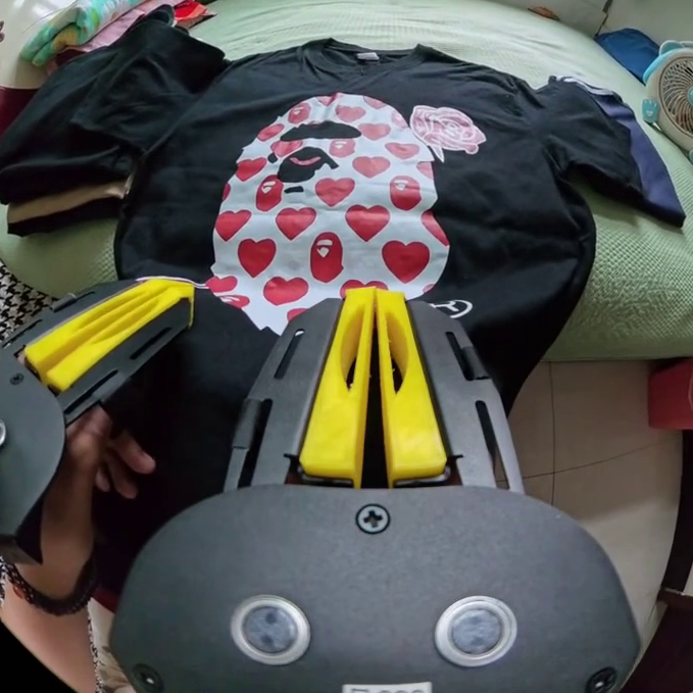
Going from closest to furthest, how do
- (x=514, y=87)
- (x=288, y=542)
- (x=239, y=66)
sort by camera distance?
1. (x=288, y=542)
2. (x=514, y=87)
3. (x=239, y=66)

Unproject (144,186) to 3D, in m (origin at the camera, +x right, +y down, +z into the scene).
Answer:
(-0.281, -0.199, 0.295)

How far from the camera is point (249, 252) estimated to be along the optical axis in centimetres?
26.5

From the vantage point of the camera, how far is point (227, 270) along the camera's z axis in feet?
0.882

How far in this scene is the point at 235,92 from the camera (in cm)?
31.5

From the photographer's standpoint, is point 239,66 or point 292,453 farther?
point 239,66

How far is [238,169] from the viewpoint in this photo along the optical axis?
0.935ft

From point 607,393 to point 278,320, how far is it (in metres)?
0.919

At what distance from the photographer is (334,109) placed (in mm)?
298

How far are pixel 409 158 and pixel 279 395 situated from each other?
298mm

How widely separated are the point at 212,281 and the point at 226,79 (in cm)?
38.3

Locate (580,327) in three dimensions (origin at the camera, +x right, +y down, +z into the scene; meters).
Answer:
(0.247, -0.013, 0.239)

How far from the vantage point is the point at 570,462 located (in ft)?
1.929

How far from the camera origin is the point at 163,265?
0.278 meters

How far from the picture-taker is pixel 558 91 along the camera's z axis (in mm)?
241

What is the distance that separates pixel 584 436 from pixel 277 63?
111.1 cm

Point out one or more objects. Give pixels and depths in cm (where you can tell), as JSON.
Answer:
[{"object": "t-shirt", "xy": [505, 216], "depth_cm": 23.6}, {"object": "navy garment", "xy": [652, 163]}]

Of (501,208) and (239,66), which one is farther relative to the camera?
(239,66)
